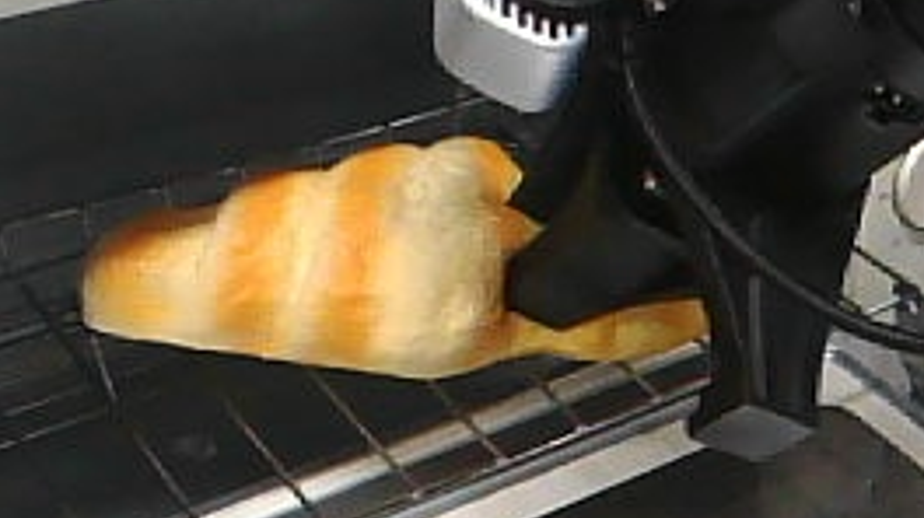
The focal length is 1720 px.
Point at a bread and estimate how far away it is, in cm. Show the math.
Position in the image: (365, 260)
Edge pixels: (378, 149), (399, 375)
Size in pixels = √((399 - 378)² + (375 - 149)²) = 227 px
True size ≈ 5.7 cm
Distance from the camera = focal length × true size / size in pixels = 1720 × 5.7 / 227 = 43.2 cm
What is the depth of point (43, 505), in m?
0.439
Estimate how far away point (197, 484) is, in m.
0.451
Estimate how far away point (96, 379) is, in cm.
46.9
